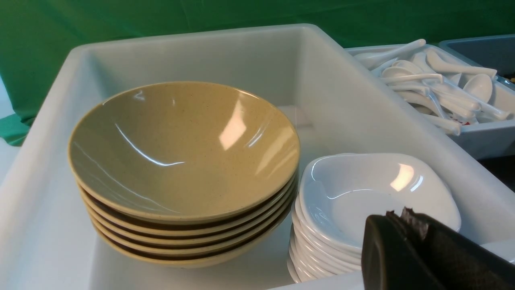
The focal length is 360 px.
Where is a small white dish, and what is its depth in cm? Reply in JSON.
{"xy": [358, 185], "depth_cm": 36.0}
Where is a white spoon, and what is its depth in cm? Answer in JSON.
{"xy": [371, 59], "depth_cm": 66.4}
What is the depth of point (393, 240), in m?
0.098
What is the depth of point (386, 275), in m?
0.087
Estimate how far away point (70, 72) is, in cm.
50.3
